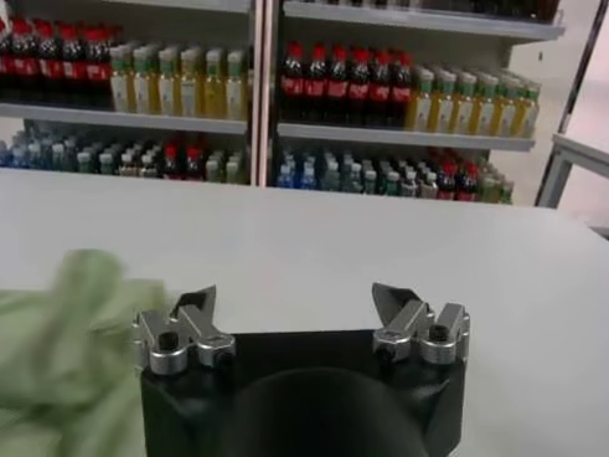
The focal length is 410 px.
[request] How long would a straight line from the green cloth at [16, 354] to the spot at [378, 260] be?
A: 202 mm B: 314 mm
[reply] B
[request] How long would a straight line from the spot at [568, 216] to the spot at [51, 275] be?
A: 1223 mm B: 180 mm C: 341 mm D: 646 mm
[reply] D
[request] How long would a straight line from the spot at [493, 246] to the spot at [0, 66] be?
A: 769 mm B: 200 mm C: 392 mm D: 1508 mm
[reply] D
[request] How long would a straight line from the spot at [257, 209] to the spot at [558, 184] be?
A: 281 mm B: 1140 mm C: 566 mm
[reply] B
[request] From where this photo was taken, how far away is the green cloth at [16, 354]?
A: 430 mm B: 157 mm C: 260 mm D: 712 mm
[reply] C
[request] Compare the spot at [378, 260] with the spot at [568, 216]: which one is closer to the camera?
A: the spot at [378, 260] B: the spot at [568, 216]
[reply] A
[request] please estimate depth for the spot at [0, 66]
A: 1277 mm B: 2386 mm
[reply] A
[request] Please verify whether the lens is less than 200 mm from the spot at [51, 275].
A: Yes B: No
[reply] B
